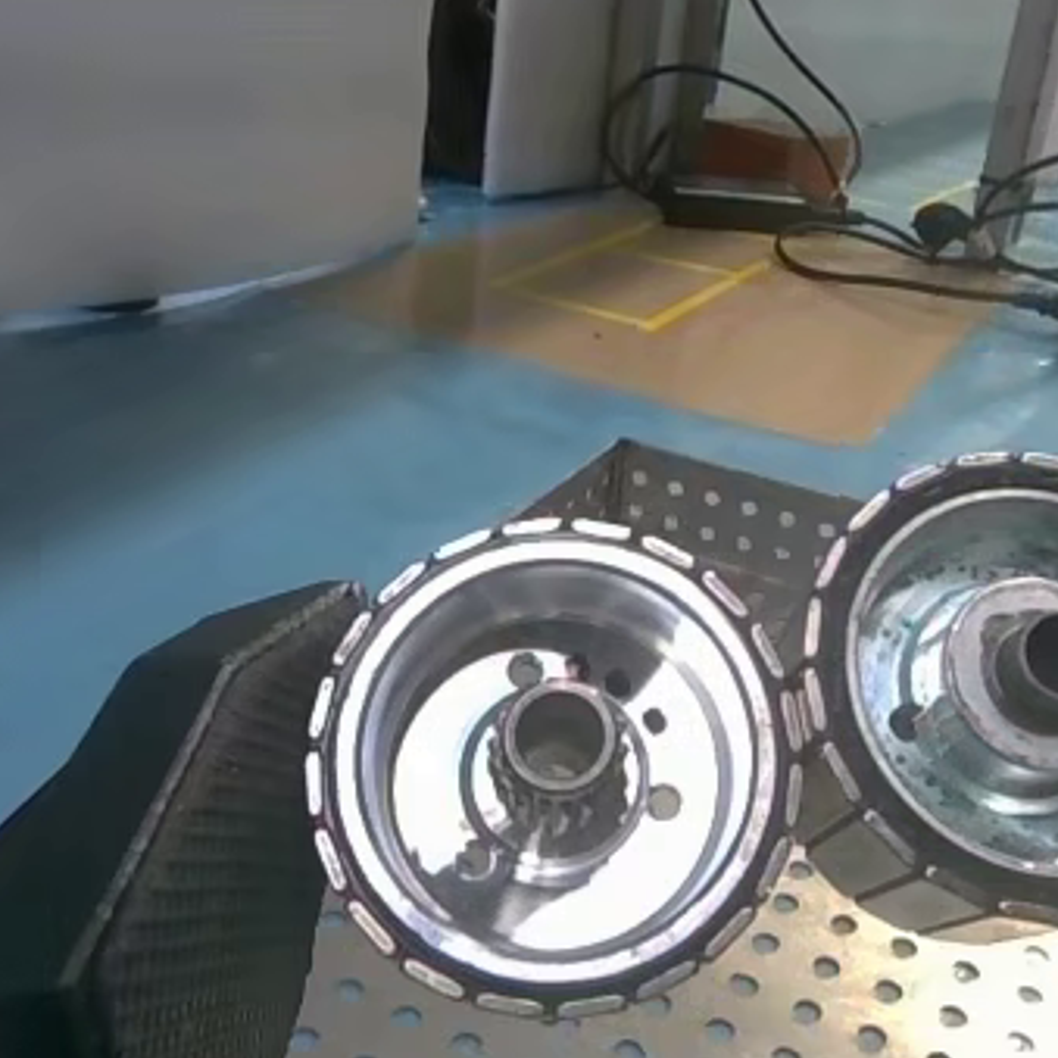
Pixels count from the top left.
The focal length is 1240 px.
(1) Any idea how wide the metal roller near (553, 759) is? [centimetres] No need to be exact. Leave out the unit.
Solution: 3
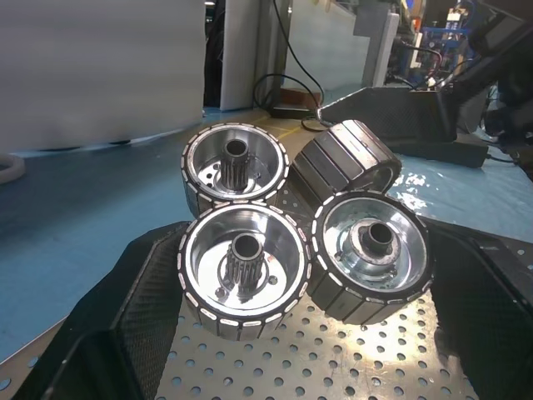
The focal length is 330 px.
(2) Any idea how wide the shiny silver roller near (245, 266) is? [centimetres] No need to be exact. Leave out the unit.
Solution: 3
